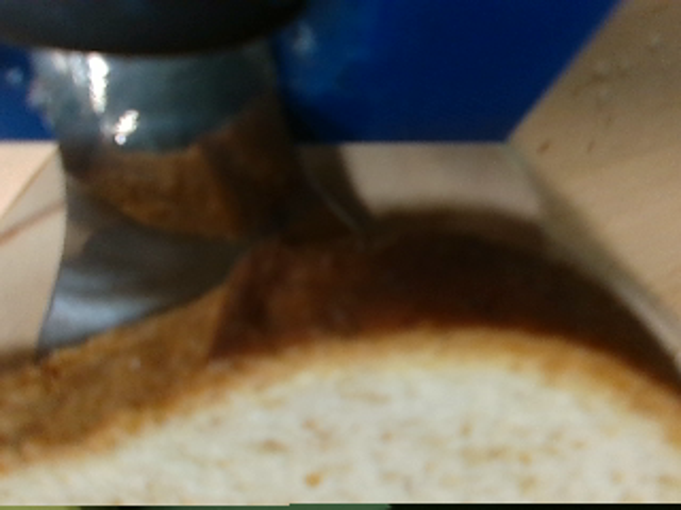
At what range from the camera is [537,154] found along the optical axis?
92 mm

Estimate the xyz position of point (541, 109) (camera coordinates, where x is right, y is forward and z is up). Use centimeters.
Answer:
(2.7, 9.1, 2.0)

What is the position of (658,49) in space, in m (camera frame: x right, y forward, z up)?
(0.043, 0.091, 0.028)

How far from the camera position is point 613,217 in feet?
0.319

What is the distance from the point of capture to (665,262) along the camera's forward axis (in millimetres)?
101

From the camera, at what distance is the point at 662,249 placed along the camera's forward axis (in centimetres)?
10.0

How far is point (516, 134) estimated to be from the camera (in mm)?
88

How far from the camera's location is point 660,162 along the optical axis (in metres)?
0.096

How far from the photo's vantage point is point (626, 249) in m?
0.099

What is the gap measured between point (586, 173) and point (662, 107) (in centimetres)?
1.4

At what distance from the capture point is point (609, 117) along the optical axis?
3.67 inches

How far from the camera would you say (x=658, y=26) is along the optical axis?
0.090 metres

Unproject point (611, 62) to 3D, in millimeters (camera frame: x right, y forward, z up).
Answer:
(36, 91, 26)
